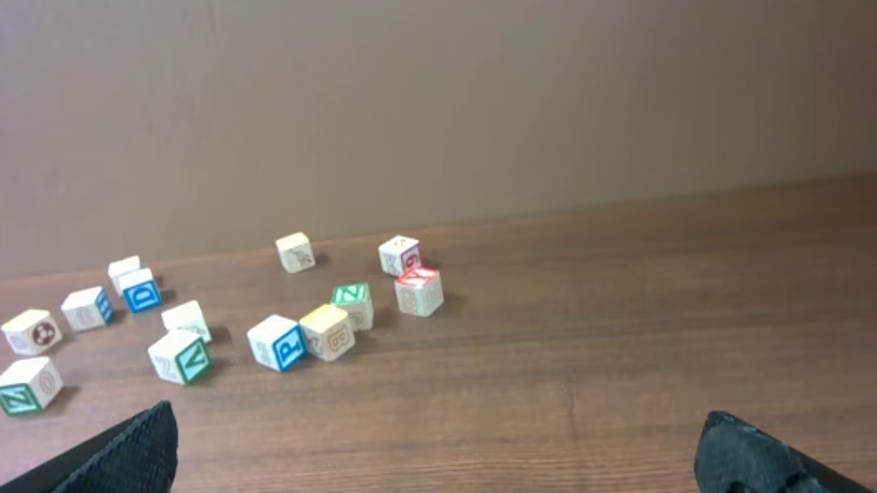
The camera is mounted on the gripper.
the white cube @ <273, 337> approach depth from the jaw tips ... 27.8 centimeters
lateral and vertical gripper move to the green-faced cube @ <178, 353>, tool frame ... left by 20.4 centimeters, down by 18.5 centimeters
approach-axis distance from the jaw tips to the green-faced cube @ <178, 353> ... 27.1 centimeters
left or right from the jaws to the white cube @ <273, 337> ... left
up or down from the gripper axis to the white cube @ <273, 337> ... down
